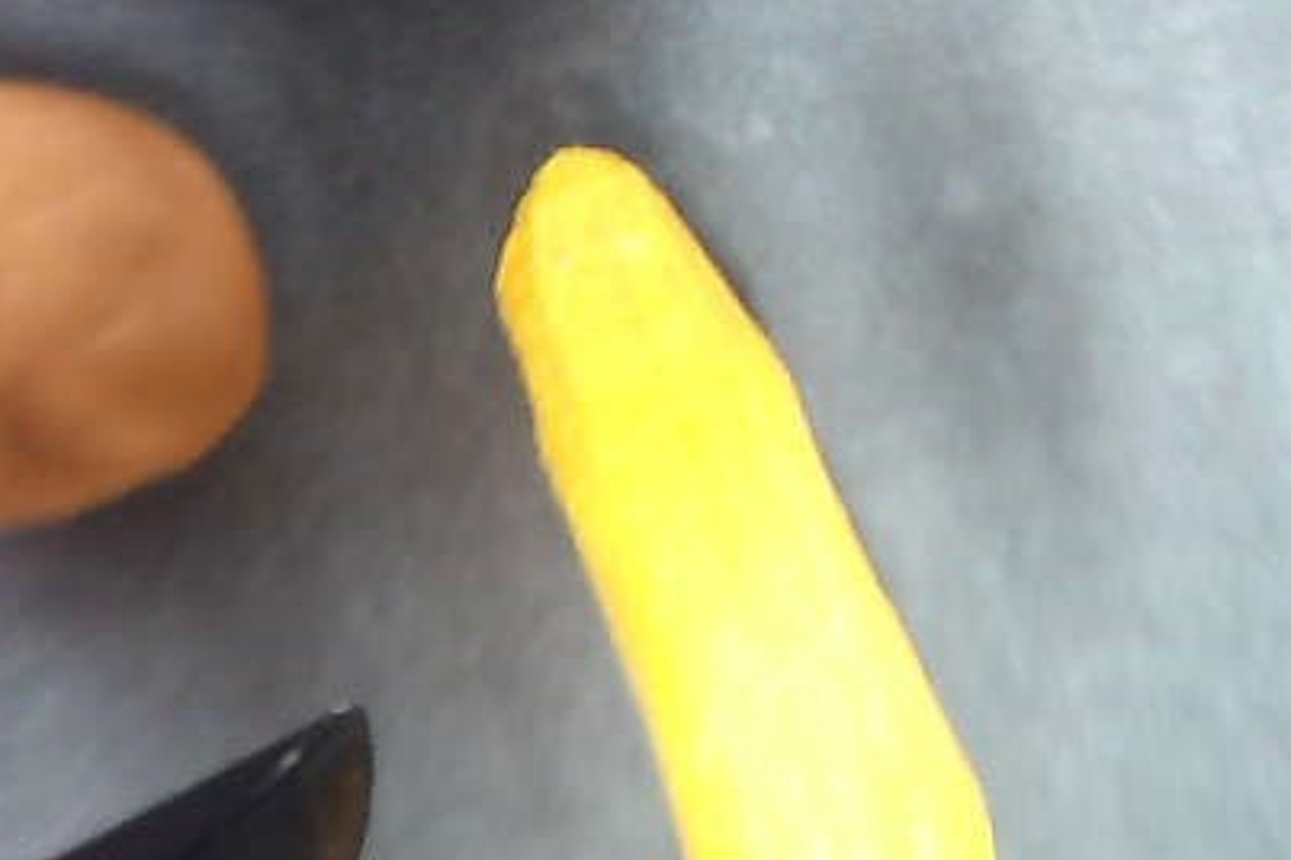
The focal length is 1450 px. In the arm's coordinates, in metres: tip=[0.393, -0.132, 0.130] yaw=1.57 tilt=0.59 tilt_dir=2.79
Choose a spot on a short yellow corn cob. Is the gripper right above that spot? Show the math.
Short yellow corn cob: pixel (737, 579)
Spot straight below the gripper: (750, 745)
Error right in the image ≈ -0.002 m
Error up in the image ≈ 0.023 m
Image right, in the arm's axes = (cos(yaw), sin(yaw)) = (cos(1.57), sin(1.57)) = (0.001, 1.000)
Image up, in the arm's axes = (-sin(yaw), cos(yaw)) = (-1.000, 0.001)
Move = error right × image right + error up × image up = -0.002 × (0.001, 1.000) + 0.023 × (-1.000, 0.001) = (-0.023, -0.002) m
New position = tip + move = (0.393, -0.132) + (-0.023, -0.002) = (0.370, -0.134) m
Distance to move = √((-0.023)² + (-0.002)²) = 0.023 m
Lined up (within 0.02 m)? 0.023 ≥ 0.02, so no
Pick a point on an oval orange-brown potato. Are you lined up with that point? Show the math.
Oval orange-brown potato: pixel (8, 296)
Spot straight below the gripper: (750, 745)
Error right in the image ≈ -0.093 m
Error up in the image ≈ 0.055 m
Image right, in the arm's axes = (cos(yaw), sin(yaw)) = (cos(1.57), sin(1.57)) = (0.001, 1.000)
Image up, in the arm's axes = (-sin(yaw), cos(yaw)) = (-1.000, 0.001)
Move = error right × image right + error up × image up = -0.093 × (0.001, 1.000) + 0.055 × (-1.000, 0.001) = (-0.055, -0.093) m
New position = tip + move = (0.393, -0.132) + (-0.055, -0.093) = (0.338, -0.225) m
Distance to move = √((-0.055)² + (-0.093)²) = 0.108 m
Lined up (within 0.02 m)? 0.108 ≥ 0.02, so no
